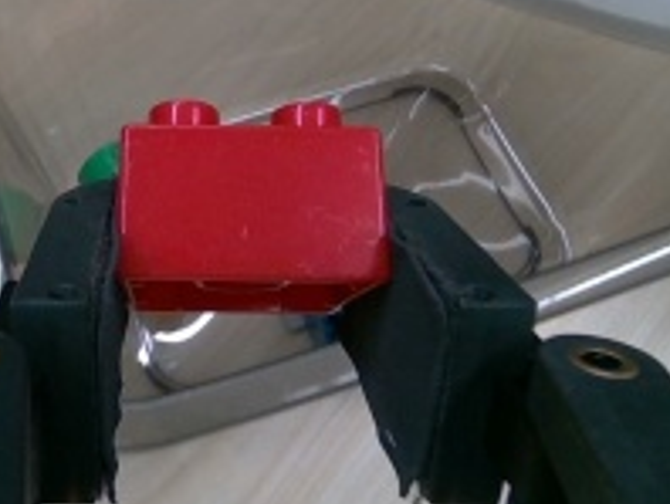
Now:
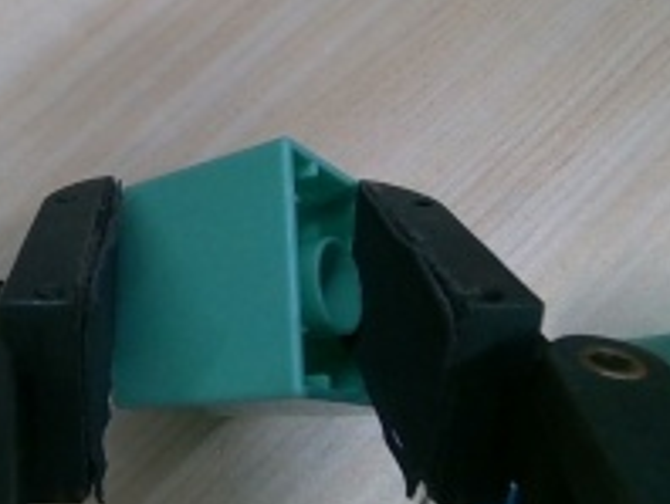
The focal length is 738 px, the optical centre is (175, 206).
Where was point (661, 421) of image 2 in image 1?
on the gripper
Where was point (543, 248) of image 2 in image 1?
out of view
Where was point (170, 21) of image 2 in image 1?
out of view
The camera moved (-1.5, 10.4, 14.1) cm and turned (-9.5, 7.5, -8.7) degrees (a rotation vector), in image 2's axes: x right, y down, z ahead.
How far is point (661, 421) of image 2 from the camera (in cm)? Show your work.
Match in image 1: it moves with the camera, so can't triangulate
Depth by eye ≈ 6.2 cm
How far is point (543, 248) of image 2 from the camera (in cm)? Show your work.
Match in image 1: out of view, so can't triangulate
Depth by eye ≈ 14.2 cm
